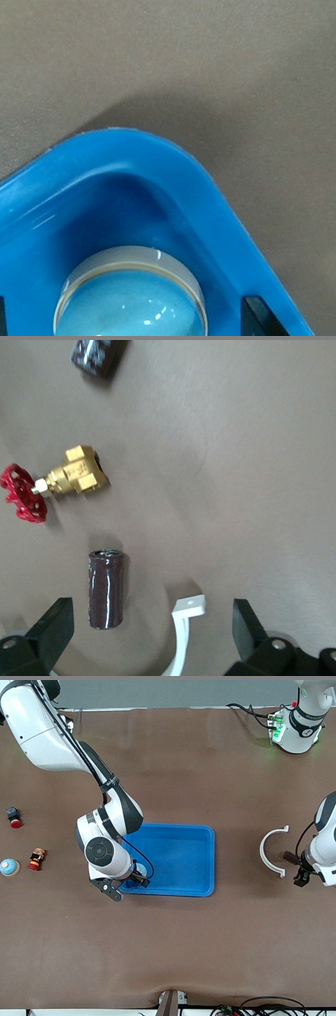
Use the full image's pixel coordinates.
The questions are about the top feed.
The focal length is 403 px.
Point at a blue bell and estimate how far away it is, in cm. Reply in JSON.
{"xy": [128, 323], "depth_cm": 14.1}
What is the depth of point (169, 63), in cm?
15.1
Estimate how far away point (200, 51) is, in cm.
15.0
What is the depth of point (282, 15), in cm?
14.6
